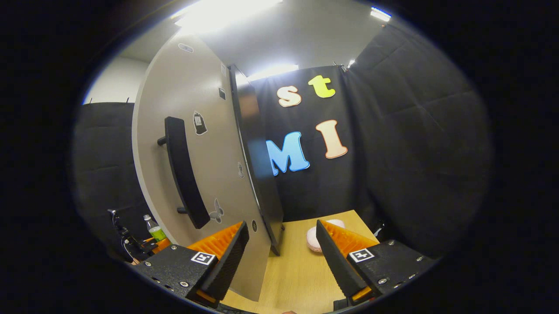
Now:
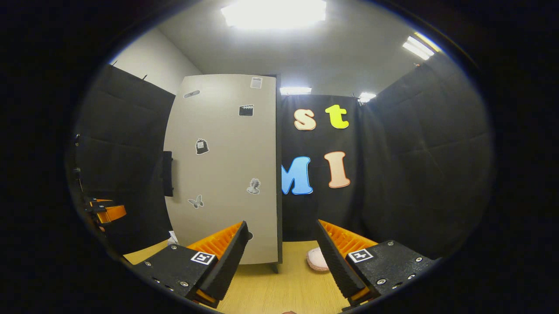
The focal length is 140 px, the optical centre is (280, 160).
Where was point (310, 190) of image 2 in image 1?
[307, 164]
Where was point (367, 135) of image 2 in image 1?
[357, 99]
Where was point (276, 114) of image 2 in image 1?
[234, 100]
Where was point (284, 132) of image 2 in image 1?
[270, 112]
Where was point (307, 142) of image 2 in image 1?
[295, 117]
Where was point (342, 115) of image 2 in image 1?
[327, 84]
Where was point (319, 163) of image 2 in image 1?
[311, 136]
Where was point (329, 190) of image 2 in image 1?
[326, 162]
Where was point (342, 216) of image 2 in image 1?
[347, 187]
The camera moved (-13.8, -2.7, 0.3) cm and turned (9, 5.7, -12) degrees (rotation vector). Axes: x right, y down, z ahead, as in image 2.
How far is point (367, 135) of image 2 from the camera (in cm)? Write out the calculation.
Match in image 1: (357, 99)
Lens distortion: too large to triangulate
Estimated depth ≈ 94.8 cm
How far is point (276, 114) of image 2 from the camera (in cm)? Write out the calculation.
Match in image 1: (234, 100)
Lens distortion: too large to triangulate
Estimated depth ≈ 41.9 cm
